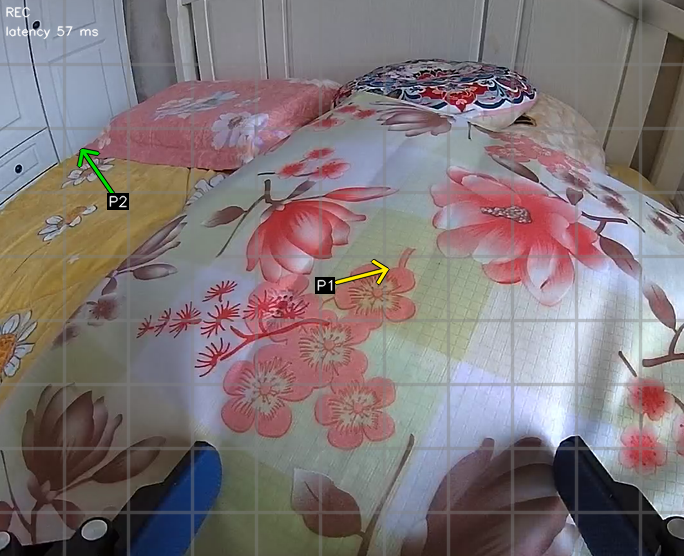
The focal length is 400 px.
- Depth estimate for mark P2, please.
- About 1001 millimetres.
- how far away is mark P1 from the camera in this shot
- About 142 millimetres.
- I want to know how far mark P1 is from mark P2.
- About 1260 millimetres.
